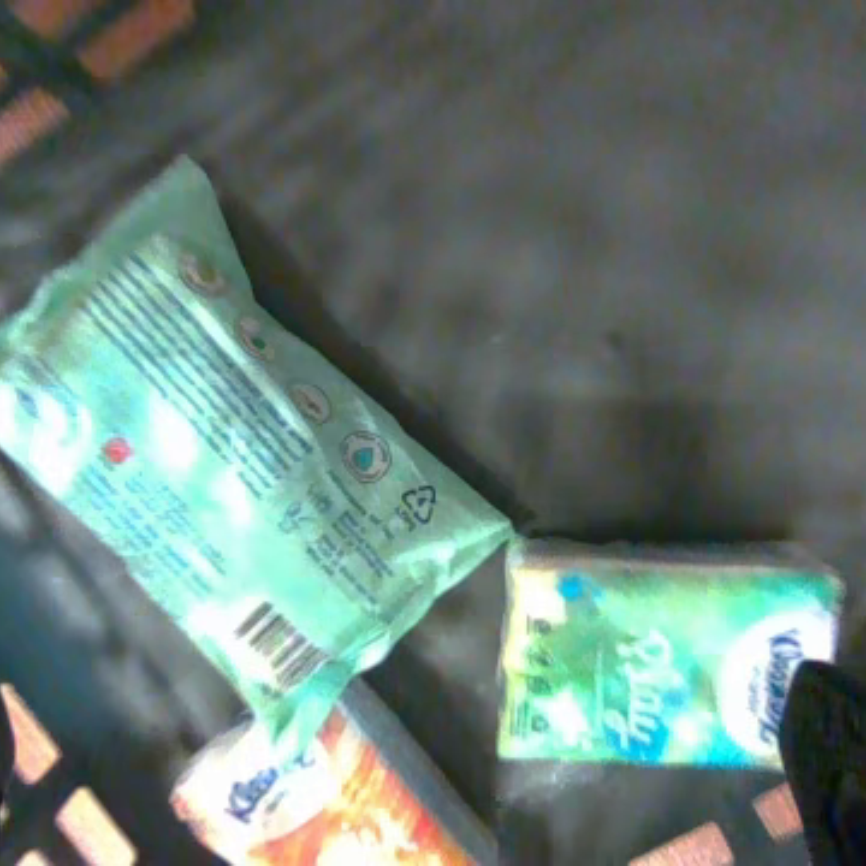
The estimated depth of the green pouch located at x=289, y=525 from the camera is 18.6 cm.
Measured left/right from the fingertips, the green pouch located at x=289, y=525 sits 2.6 cm to the left.
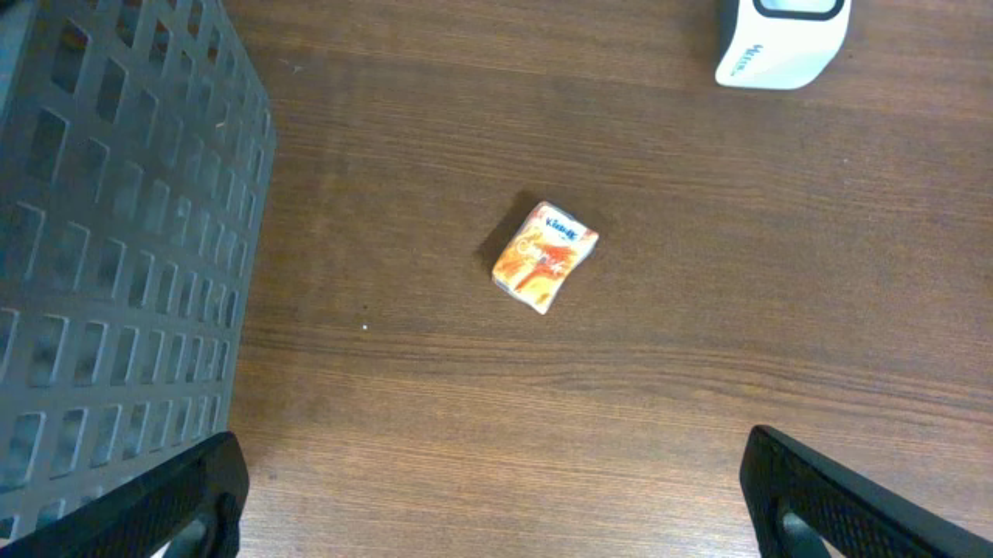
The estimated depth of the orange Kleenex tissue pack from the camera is 39.9 cm.
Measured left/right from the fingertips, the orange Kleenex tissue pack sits 4.4 cm to the right.
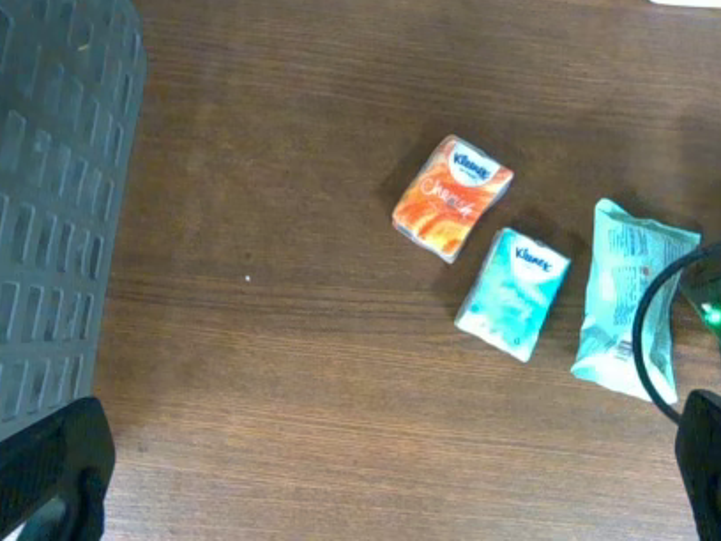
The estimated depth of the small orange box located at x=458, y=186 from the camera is 39.6 cm.
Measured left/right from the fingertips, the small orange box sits 4.0 cm to the right.
